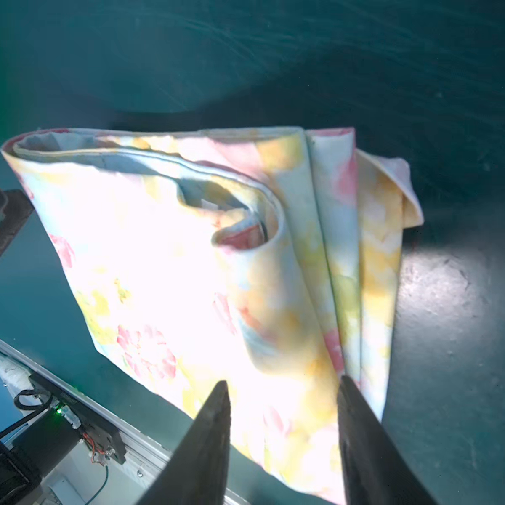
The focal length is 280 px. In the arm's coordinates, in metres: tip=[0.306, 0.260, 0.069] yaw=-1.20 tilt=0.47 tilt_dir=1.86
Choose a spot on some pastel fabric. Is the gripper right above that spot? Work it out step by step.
Pastel fabric: at (190, 216)
Spot straight below the gripper: (288, 370)
Offset right in the image ≈ -0.043 m
Offset up in the image ≈ 0.047 m
Image right, in the arm's axes = (cos(yaw), sin(yaw)) = (cos(-1.20), sin(-1.20)) = (0.362, -0.932)
Image up, in the arm's axes = (-sin(yaw), cos(yaw)) = (0.932, 0.362)
Move = offset right · image right + offset up · image up = -0.043 · (0.362, -0.932) + 0.047 · (0.932, 0.362) = (0.028, 0.057) m
New position = tip + move = (0.306, 0.260) + (0.028, 0.057) = (0.334, 0.317) m
Length of the move = √(0.028² + 0.057²) = 0.064 m
Lined up (within 0.02 m)? 0.064 ≥ 0.02, so no
